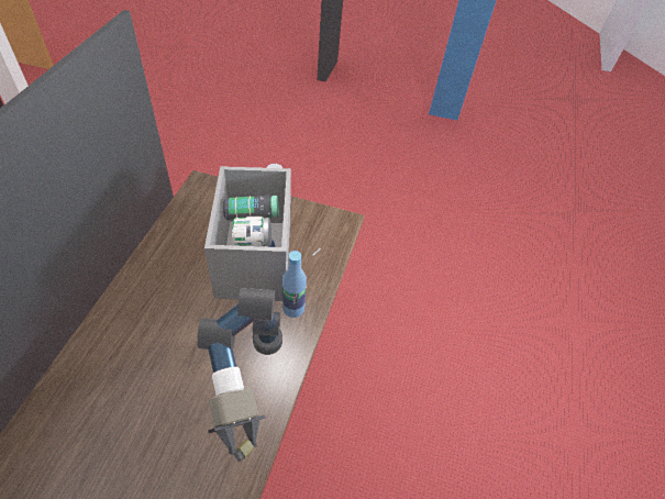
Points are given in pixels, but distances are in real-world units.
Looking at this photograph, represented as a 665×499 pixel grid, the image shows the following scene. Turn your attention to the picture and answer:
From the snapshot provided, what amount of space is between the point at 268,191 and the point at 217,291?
331 mm

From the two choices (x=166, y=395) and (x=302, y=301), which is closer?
(x=166, y=395)

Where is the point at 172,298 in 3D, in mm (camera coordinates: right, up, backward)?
(-447, -136, -1349)

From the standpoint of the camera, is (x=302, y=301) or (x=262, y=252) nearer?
(x=262, y=252)

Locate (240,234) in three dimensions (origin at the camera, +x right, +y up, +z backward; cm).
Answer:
(-24.3, 3.9, -128.8)

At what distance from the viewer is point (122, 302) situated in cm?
132.7

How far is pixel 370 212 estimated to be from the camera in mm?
2556

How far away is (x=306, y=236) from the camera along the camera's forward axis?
5.018ft

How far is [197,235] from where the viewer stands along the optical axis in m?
1.50

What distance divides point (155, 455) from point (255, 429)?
1.134ft

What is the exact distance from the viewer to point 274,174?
139.4 cm

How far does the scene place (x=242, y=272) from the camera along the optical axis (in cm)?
126.8

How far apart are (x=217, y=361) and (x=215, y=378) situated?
0.103 ft

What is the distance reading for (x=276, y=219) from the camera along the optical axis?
5.047 ft

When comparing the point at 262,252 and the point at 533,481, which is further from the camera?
the point at 533,481

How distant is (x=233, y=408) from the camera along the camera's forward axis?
87.6cm

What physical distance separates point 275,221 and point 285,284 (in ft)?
1.17
